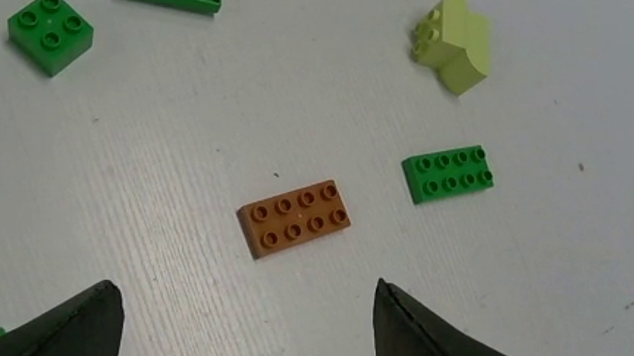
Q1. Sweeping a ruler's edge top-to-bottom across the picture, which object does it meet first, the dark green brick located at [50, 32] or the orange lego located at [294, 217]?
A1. the dark green brick

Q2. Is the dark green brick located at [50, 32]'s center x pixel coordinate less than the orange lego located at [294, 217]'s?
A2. yes

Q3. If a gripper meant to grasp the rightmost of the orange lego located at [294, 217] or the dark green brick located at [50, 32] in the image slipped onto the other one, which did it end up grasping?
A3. the dark green brick

